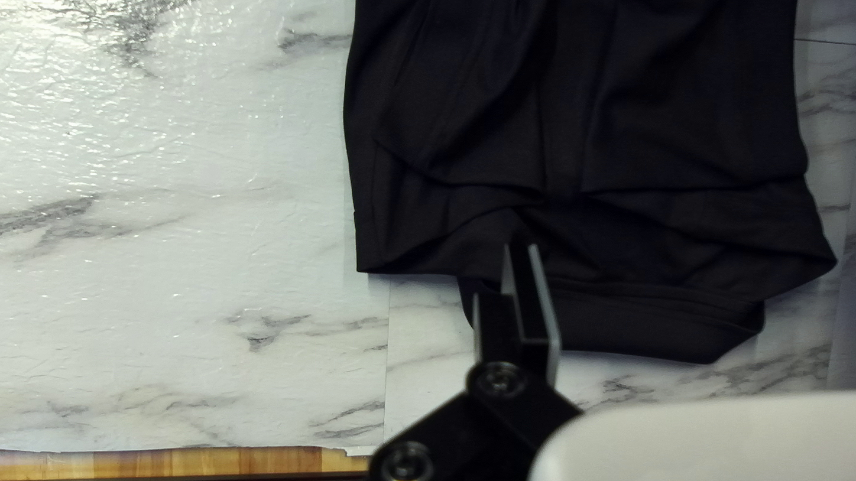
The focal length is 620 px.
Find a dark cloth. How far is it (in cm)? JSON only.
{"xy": [572, 118], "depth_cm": 37.4}
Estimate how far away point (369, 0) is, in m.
0.348
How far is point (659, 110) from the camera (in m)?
0.374
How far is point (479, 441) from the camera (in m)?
0.101
